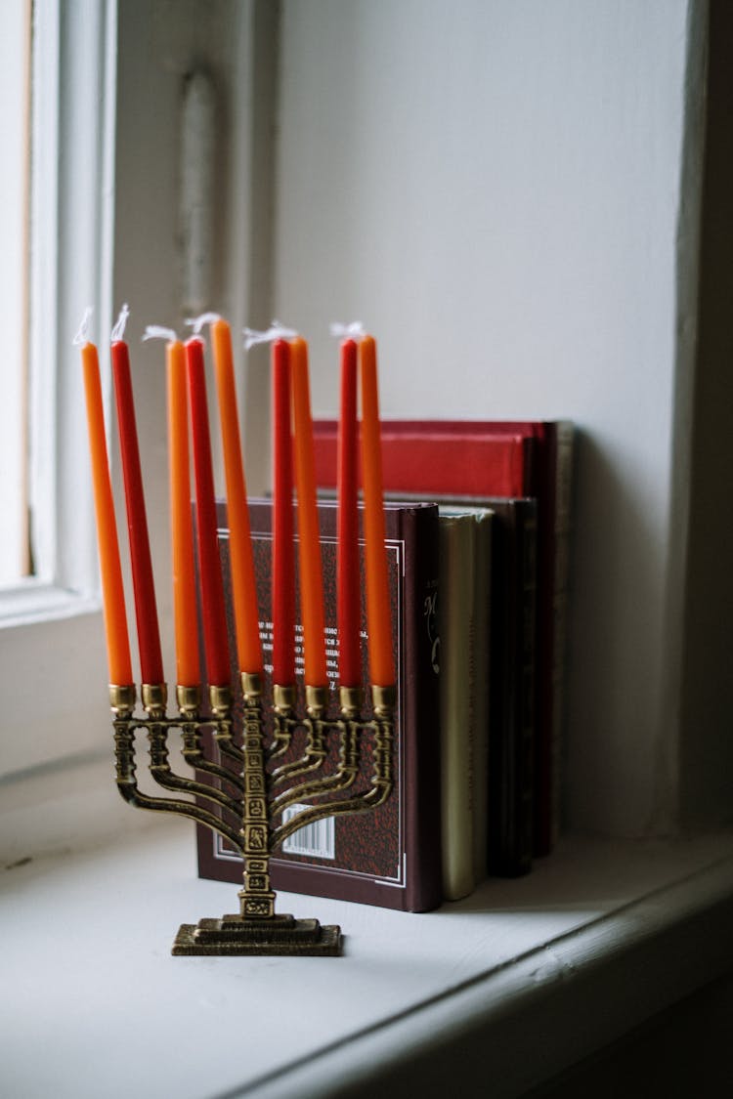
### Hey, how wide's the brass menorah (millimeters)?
110 millimeters

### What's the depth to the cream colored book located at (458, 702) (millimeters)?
728 millimeters

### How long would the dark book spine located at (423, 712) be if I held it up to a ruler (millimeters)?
163 millimeters

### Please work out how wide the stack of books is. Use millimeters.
130 millimeters

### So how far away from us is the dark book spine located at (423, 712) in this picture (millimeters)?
712 millimeters

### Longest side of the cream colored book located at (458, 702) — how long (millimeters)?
159 millimeters

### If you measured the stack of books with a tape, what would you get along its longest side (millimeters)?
210 millimeters

